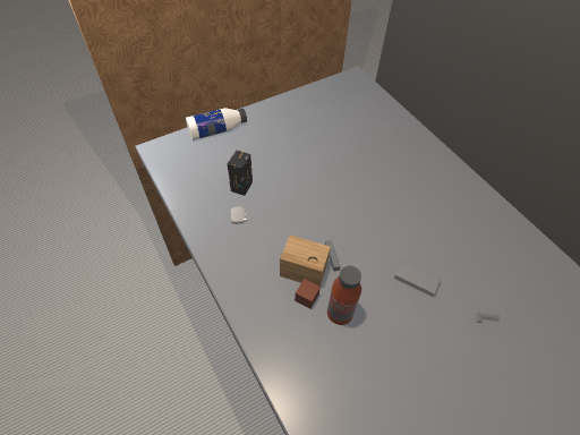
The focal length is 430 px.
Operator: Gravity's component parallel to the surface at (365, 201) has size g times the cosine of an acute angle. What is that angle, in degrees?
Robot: 90 deg
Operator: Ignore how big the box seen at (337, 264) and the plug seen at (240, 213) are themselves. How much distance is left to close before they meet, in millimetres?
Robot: 150 mm
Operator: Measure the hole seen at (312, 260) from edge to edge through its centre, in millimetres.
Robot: 17 mm
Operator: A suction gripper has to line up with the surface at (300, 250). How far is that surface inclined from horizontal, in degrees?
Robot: 0 deg
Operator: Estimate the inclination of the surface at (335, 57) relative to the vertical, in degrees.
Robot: 0 deg
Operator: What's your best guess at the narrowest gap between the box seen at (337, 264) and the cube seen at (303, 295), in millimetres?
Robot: 51 mm
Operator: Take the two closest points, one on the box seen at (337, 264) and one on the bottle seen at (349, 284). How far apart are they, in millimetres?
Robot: 54 mm
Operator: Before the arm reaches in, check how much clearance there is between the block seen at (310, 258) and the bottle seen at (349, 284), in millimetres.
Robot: 32 mm
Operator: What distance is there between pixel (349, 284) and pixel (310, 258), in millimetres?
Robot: 121 mm
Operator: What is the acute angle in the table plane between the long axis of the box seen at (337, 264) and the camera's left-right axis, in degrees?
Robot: 77 deg
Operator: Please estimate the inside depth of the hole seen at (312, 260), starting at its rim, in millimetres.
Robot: 8 mm
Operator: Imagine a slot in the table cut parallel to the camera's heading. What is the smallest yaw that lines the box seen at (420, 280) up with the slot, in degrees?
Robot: 62 deg
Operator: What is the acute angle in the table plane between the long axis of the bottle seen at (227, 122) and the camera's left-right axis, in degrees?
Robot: 22 deg
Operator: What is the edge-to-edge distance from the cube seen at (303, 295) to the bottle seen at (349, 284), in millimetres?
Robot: 23 mm
